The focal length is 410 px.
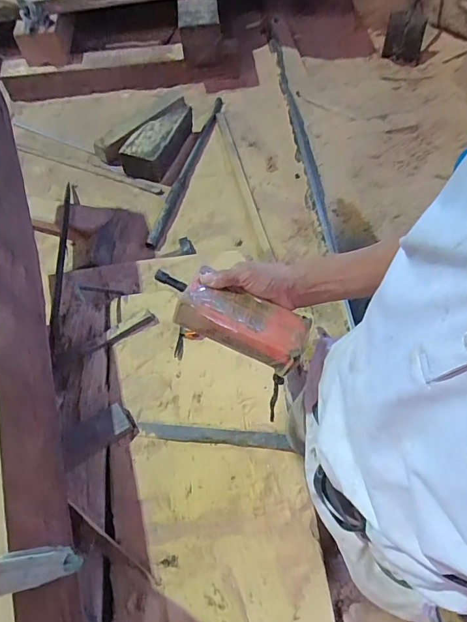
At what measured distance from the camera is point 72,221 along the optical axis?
1.943m

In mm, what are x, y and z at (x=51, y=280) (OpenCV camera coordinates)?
(-704, -106, 1602)

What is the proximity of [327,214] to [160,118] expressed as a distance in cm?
95.8

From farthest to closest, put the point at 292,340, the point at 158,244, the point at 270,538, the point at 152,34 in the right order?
the point at 152,34
the point at 158,244
the point at 270,538
the point at 292,340

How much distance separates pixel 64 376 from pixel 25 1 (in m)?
1.978

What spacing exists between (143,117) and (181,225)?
628 mm

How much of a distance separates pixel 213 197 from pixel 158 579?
62.91 inches

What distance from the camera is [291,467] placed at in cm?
100.0

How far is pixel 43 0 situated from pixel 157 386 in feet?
7.079

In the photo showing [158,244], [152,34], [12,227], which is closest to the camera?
[12,227]

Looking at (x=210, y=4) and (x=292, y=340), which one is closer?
(x=292, y=340)

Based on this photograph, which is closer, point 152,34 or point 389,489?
point 389,489

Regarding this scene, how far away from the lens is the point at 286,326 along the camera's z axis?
0.532 m

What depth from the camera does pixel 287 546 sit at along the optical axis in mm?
909

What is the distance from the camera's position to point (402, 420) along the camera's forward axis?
0.294 meters

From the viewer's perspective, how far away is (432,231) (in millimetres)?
299

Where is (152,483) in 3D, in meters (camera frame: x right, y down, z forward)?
(-0.212, 0.454, 1.018)

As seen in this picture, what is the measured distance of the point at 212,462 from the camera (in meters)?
1.015

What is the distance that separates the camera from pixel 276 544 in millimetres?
914

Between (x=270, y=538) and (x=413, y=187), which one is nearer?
(x=270, y=538)

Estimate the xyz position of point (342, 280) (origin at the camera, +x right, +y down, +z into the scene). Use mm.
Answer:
(140, -36, 525)

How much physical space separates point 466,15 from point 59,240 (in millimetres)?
2261

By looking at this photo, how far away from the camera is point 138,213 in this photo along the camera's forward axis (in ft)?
6.537
